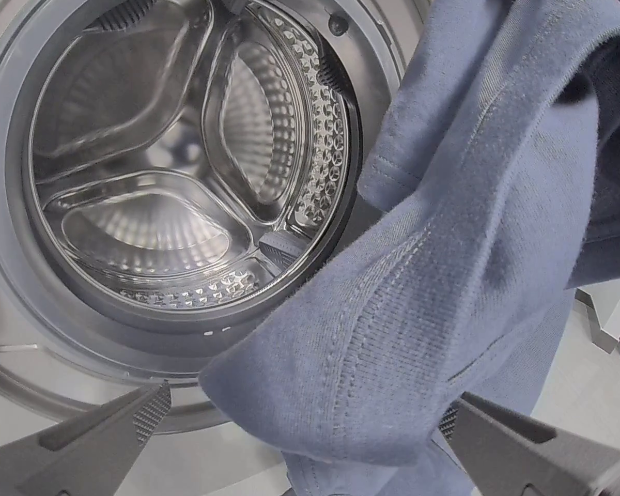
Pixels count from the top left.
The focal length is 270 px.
How far is it from the spot at (110,296) over to the bare drum located at (178,165)? -> 25.2 cm
Where along the depth axis is the bare drum located at (178,165), counting from the camera? -> 38.0 cm
What distance is the spot at (151,174) from the camera at? -> 36.3 cm
